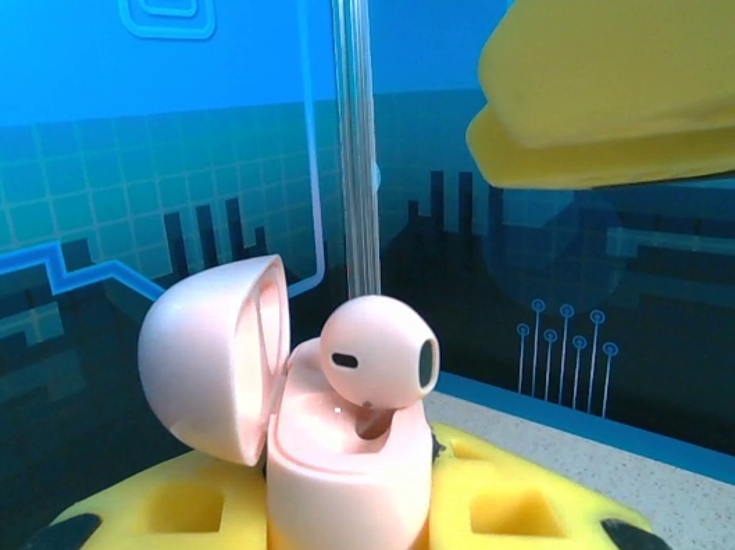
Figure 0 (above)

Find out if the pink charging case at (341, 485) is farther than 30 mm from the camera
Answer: yes
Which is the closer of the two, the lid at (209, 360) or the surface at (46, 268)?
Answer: lid at (209, 360)
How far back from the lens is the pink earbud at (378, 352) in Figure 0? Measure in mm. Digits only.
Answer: 70
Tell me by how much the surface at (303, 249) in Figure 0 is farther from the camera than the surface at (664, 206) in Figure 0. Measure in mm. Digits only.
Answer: 167
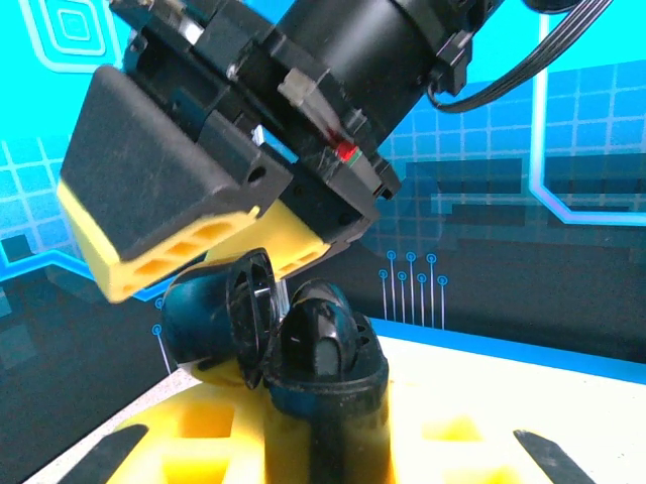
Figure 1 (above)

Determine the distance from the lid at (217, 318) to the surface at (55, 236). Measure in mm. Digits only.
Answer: 552
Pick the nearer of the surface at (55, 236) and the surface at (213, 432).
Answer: surface at (213, 432)
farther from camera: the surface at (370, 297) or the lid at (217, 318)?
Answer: surface at (370, 297)
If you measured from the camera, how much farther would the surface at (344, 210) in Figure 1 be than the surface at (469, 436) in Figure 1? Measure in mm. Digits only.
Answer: 105
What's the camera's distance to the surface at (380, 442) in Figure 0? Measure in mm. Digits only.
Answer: 66
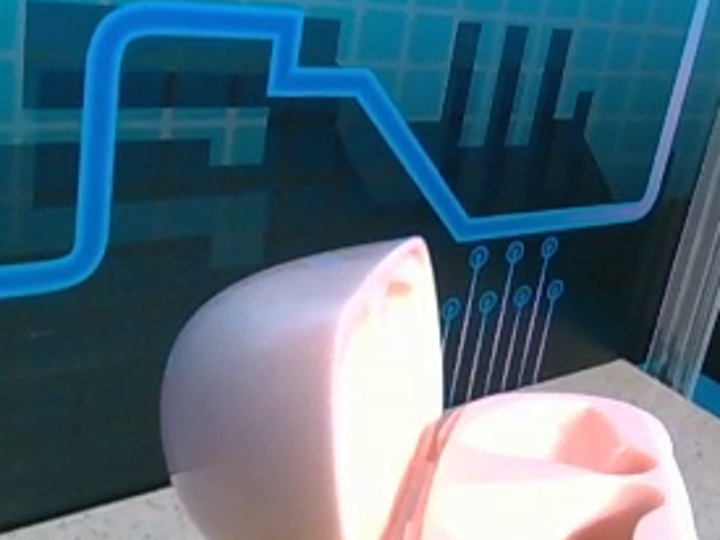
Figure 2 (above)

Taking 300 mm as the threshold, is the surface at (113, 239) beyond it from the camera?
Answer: yes
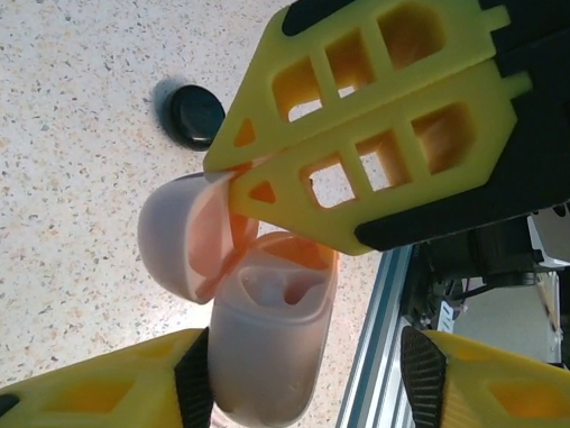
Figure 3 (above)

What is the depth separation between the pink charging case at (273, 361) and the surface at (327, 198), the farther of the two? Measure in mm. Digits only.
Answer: 354
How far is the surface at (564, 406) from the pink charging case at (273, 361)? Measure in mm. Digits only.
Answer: 44
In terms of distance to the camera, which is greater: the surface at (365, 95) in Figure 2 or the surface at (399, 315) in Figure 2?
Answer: surface at (365, 95) in Figure 2
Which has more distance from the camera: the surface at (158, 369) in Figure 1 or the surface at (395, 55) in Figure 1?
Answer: surface at (158, 369) in Figure 1
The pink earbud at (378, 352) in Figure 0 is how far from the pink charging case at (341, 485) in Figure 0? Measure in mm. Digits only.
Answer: 18
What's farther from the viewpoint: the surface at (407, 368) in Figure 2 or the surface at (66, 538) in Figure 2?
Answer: surface at (66, 538) in Figure 2
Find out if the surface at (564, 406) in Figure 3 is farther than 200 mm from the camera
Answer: no
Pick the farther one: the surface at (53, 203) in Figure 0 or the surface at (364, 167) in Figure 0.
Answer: surface at (364, 167) in Figure 0
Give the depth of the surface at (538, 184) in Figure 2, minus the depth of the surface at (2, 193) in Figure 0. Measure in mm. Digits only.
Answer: 303
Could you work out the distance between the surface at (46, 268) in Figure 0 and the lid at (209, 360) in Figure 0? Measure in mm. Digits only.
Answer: 512
